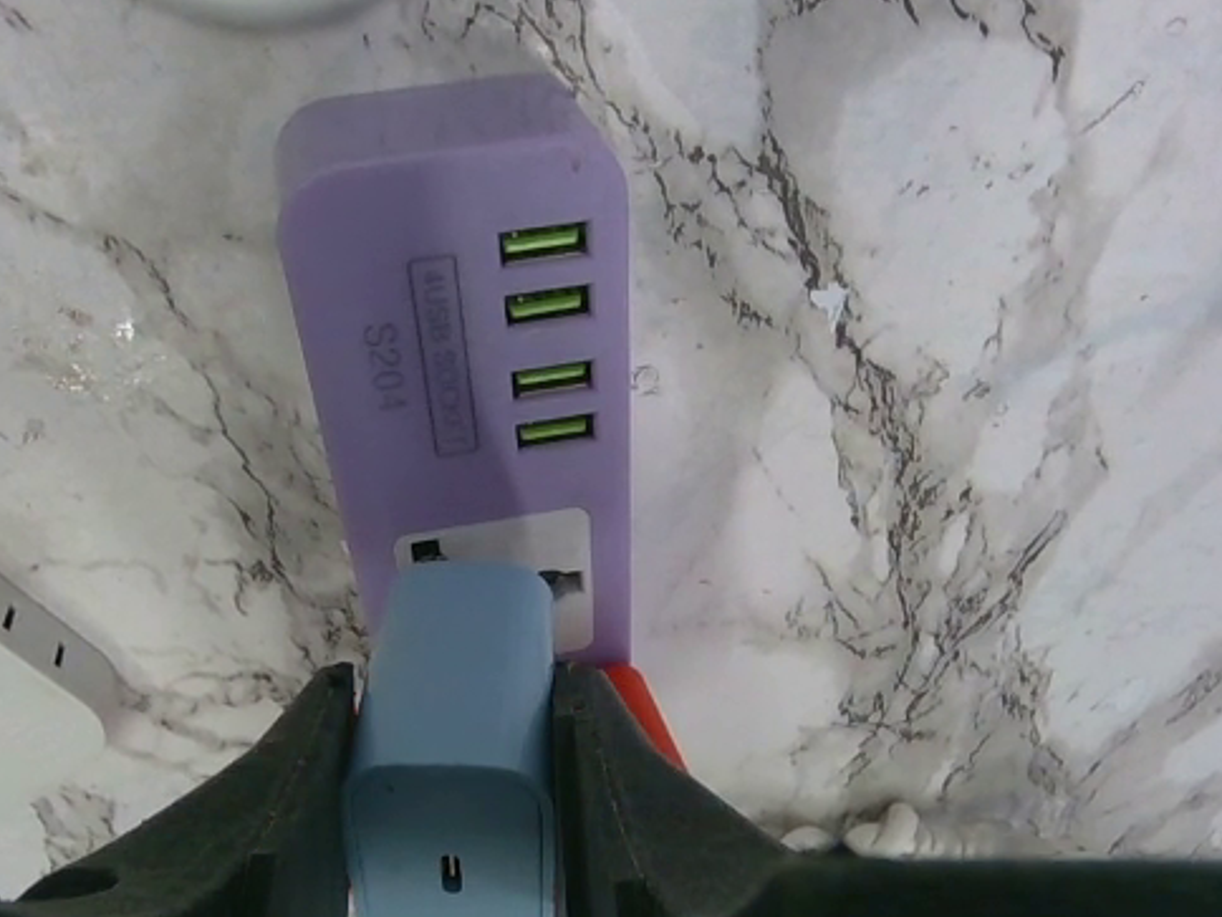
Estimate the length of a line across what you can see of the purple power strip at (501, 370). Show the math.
Real size ≈ 4.8 cm
Edges: (309, 373), (627, 369)
Size in the image = √((627 − 309)² + (373 − 369)²) = 318 px
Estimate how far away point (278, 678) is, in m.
0.22
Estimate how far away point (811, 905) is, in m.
0.03
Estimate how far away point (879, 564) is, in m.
0.23
